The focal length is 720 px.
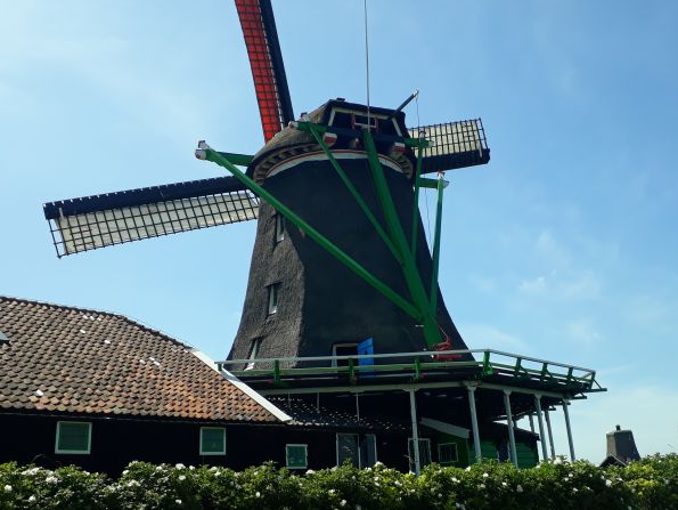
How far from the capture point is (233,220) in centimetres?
3310

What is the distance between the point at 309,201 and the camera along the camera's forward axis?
89.9ft

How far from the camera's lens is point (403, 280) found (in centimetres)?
2624

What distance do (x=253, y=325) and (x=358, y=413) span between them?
6.29 meters

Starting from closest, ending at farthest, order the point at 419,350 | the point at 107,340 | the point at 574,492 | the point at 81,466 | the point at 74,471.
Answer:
the point at 74,471 < the point at 574,492 < the point at 81,466 < the point at 107,340 < the point at 419,350

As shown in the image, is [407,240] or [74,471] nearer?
[74,471]

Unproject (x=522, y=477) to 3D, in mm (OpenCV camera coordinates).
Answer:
(3566, 4321, 13881)

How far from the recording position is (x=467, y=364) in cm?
2152

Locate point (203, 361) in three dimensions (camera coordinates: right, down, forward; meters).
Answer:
(-4.03, 3.16, 21.71)

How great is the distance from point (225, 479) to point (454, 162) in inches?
917

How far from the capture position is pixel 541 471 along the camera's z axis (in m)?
14.4

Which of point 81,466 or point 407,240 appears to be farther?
point 407,240

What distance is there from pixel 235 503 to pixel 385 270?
15847 mm

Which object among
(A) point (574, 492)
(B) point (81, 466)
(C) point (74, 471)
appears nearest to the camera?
(C) point (74, 471)

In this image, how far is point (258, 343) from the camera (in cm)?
2716

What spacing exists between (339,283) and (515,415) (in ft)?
29.7

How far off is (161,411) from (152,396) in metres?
0.86

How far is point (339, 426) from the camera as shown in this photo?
68.4 ft

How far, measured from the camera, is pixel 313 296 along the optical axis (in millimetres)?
25640

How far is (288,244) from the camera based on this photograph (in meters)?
27.6

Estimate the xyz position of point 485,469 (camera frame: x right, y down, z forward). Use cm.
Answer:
(287, 418, 1395)

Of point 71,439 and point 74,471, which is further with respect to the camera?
point 71,439

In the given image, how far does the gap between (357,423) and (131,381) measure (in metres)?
6.75
